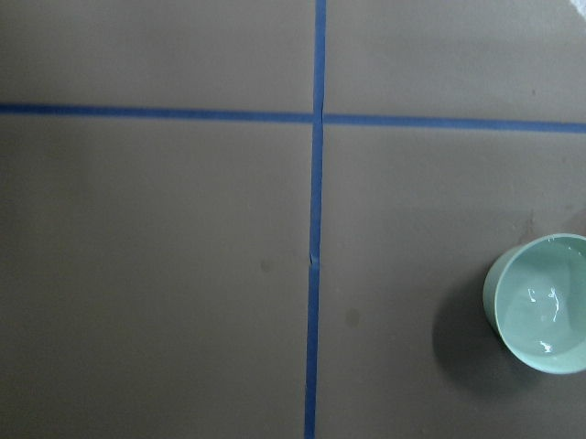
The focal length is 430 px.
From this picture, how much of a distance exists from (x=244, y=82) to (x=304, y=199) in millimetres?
119

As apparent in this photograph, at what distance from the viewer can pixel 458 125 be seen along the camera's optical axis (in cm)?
39.5

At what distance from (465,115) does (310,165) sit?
0.497ft

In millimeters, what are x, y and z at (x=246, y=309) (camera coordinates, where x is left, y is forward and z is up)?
(42, 386, -79)

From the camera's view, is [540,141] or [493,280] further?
[540,141]

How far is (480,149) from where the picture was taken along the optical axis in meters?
0.396

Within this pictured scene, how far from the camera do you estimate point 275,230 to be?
0.387 metres

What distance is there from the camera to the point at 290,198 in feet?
1.273

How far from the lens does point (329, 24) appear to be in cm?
38.8

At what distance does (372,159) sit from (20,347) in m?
0.357

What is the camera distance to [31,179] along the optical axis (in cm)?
37.7

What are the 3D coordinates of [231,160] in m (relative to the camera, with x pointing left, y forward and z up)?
(0.056, 0.386, 0.056)

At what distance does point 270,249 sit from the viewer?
387 millimetres

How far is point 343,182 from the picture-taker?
15.37 inches

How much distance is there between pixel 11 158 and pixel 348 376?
0.360 metres

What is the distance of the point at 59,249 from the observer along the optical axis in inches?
14.87

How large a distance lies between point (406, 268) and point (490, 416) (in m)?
0.160

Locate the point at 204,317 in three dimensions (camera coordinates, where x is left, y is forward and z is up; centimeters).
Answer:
(8.0, 38.4, -8.6)

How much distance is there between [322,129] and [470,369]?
10.29 inches
